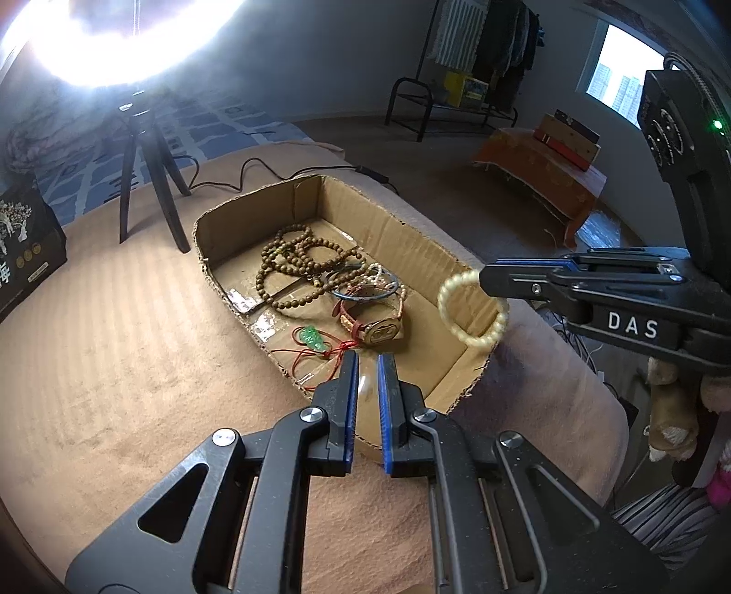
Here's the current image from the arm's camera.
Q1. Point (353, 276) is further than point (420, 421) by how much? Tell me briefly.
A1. By about 194 mm.

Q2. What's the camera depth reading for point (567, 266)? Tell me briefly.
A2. The camera is 112 mm from point (567, 266).

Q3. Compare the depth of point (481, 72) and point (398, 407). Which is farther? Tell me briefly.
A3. I think point (481, 72).

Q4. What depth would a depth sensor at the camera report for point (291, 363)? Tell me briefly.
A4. Maybe 219 mm.

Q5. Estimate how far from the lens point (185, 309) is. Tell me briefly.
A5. 235 mm from the camera.

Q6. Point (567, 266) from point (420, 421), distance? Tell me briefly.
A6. About 103 mm, straight-line.

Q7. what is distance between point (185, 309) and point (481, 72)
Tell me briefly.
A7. Roughly 2525 mm.

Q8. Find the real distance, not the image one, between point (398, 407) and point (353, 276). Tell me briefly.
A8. I'd say 194 mm.

